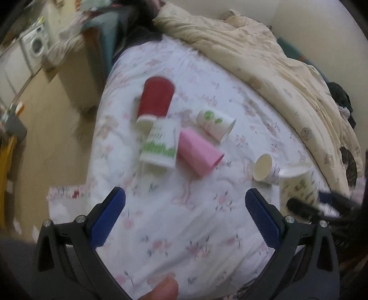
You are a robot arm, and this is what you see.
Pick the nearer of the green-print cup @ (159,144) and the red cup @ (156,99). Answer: green-print cup
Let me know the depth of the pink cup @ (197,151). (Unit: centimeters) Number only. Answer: 26.3
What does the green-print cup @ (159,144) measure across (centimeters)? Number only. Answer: 5.6
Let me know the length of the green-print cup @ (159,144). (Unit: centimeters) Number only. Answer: 8.5
